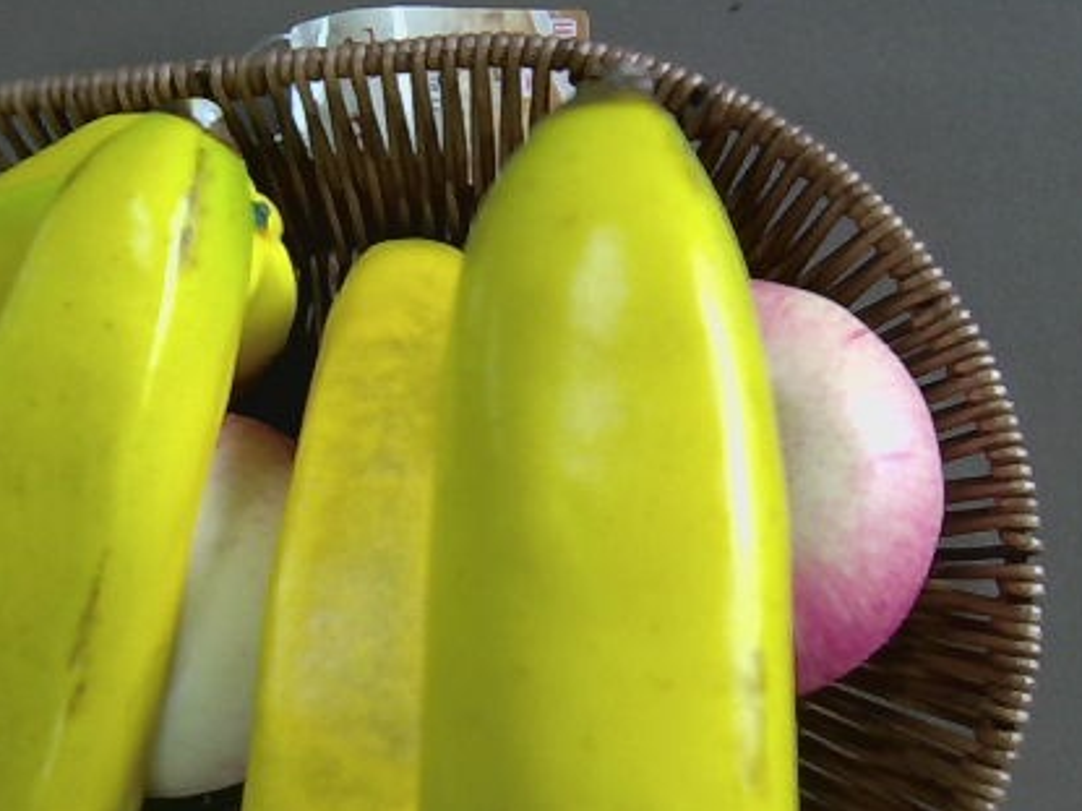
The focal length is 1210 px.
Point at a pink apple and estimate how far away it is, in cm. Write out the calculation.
Location: (861, 447)
Edges: (839, 305), (877, 647)
Apparent size = sqrt((877 - 839)^2 + (647 - 305)^2) = 344 px
Actual size ≈ 6.0 cm
Distance = focal length * actual size / apparent size = 1210 * 6.0 / 344 = 21.1 cm
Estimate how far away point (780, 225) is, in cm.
24.7
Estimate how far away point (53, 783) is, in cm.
19.9
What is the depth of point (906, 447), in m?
0.20
